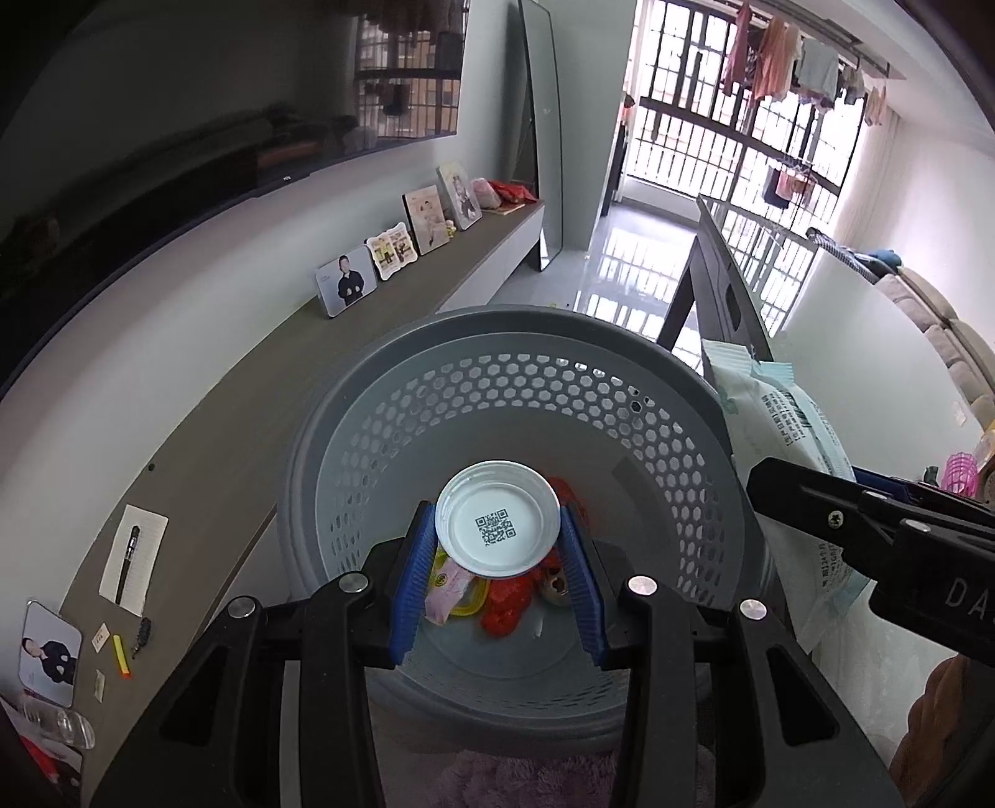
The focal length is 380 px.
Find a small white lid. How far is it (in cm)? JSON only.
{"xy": [495, 511], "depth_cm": 12.3}
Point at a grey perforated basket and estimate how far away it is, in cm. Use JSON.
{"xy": [571, 396], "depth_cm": 29.2}
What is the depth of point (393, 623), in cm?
6.8
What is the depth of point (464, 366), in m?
0.27
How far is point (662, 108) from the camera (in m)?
2.40
